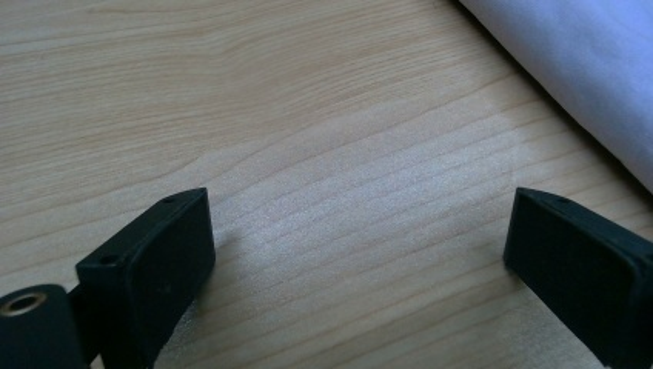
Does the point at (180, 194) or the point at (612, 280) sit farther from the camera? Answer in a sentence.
The point at (180, 194), it's more distant.
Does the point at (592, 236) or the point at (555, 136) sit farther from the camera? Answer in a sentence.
The point at (555, 136), it's more distant.
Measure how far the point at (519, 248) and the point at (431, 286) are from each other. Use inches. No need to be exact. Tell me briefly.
Roughly 1 inch.
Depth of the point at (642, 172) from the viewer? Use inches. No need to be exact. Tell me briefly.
About 4 inches.
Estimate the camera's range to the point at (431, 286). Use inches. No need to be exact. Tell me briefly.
Estimated at 4 inches.
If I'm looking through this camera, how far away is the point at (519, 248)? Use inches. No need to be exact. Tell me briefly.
3 inches from the camera.
